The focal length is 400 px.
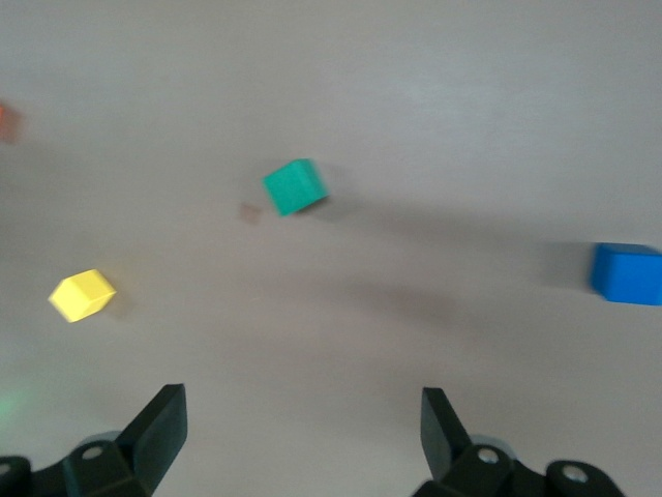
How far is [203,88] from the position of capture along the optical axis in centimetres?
49.4

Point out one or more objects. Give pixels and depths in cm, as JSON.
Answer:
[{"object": "yellow cube", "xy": [82, 294], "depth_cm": 56.7}, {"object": "green cube", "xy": [294, 187], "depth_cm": 43.9}]

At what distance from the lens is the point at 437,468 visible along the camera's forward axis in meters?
0.13

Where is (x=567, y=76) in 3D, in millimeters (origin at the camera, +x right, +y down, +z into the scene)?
(232, -172, 393)

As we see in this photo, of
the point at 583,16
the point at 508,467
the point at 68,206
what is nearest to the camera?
the point at 508,467

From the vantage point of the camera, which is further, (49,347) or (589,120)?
(49,347)

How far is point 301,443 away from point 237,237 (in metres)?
0.32

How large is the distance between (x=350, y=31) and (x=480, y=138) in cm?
18.3

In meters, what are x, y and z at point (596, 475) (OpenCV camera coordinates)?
(0.062, 0.053, 0.094)

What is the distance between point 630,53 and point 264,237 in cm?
43.3

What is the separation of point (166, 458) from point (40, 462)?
2.843 ft

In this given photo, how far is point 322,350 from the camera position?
1.771 ft

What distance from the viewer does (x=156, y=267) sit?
57.7 centimetres

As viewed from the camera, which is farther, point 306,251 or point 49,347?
point 49,347

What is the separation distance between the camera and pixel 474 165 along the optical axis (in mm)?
435

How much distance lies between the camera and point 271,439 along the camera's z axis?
59.8 centimetres

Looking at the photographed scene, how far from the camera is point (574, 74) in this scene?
1.283 feet

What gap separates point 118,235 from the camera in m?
0.58
